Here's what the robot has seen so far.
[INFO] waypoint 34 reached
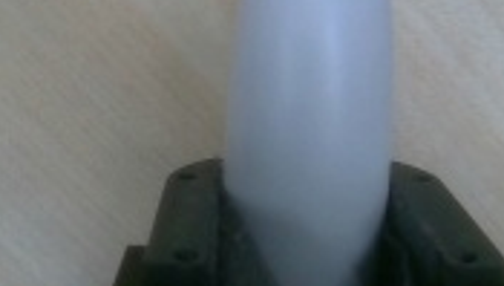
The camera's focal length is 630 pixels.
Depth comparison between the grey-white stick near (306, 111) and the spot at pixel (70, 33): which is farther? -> the spot at pixel (70, 33)
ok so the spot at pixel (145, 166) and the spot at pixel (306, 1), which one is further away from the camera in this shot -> the spot at pixel (145, 166)
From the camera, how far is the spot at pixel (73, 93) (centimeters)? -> 12 centimetres
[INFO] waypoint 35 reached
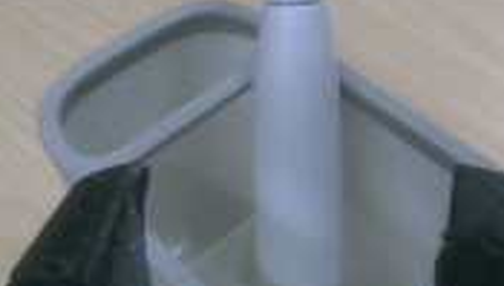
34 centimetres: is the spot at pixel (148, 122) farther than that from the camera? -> no
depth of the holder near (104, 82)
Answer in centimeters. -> 18 centimetres
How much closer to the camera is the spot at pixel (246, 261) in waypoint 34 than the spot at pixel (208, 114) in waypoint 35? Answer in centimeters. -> 8 centimetres
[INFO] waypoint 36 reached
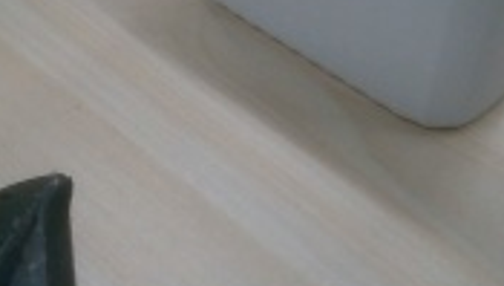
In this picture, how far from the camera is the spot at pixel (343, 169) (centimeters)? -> 23 centimetres
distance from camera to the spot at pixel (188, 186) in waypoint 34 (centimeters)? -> 9 centimetres
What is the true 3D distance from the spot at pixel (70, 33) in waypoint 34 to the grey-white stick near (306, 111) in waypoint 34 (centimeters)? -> 6 centimetres
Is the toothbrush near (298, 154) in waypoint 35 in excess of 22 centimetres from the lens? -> no
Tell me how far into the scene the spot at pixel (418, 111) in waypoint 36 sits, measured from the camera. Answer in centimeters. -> 22 centimetres
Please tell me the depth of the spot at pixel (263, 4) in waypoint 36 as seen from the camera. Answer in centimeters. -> 25 centimetres
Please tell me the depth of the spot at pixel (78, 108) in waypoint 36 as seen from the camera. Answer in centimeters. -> 25 centimetres
